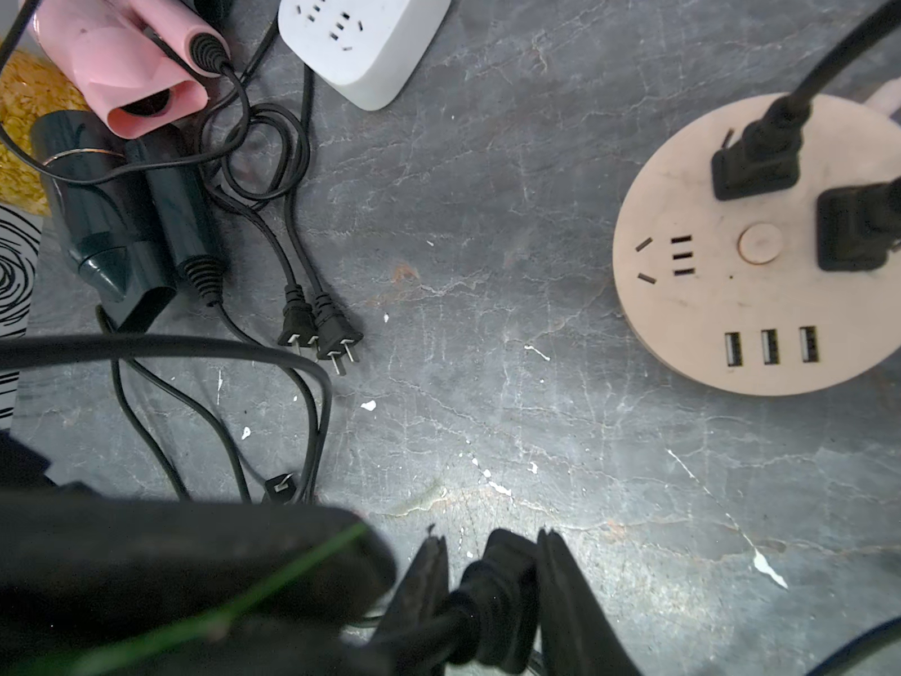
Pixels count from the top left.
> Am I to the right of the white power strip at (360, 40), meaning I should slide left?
Yes
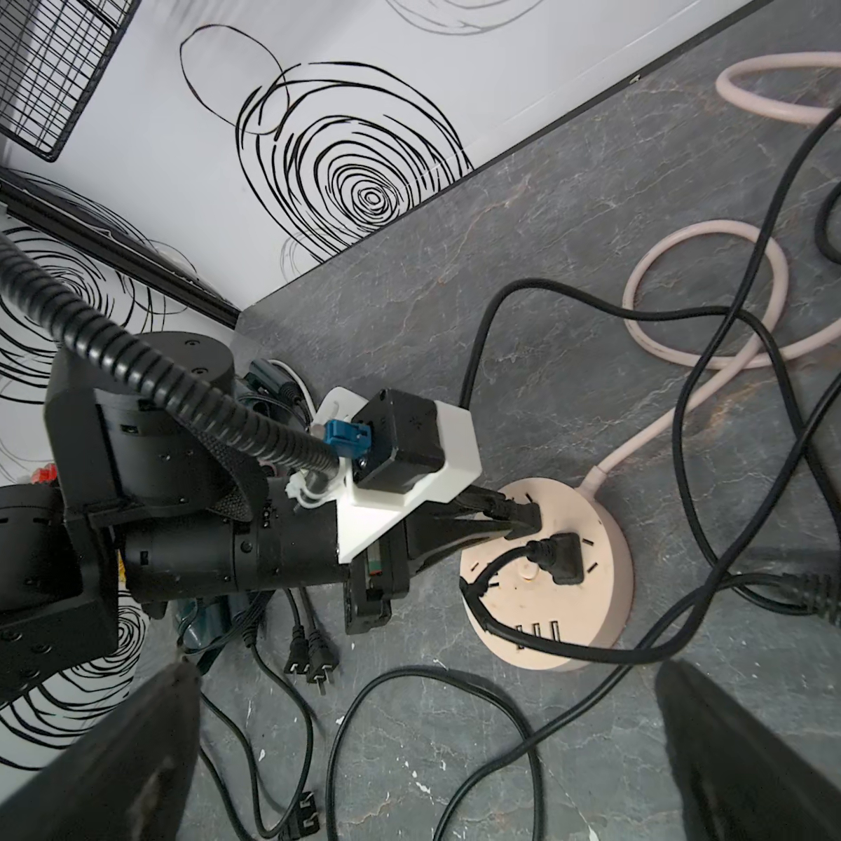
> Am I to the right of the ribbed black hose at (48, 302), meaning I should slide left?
Yes
